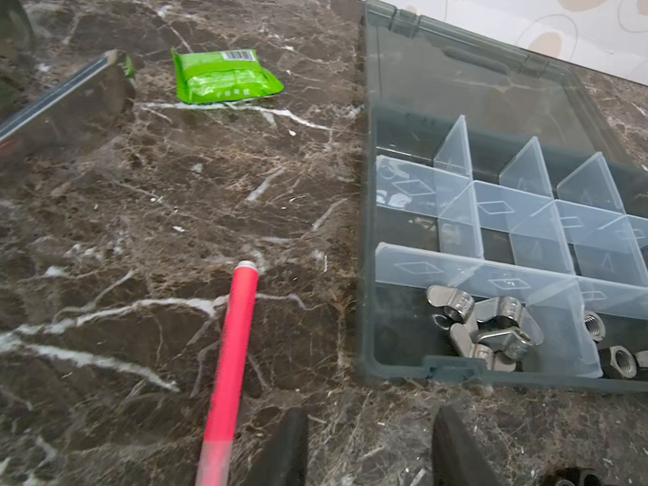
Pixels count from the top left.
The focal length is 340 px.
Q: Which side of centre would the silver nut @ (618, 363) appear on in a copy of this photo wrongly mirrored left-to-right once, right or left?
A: Left.
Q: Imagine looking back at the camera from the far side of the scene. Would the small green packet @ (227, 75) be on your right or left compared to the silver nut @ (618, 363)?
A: Right.
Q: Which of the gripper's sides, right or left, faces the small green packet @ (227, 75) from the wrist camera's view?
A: Left.
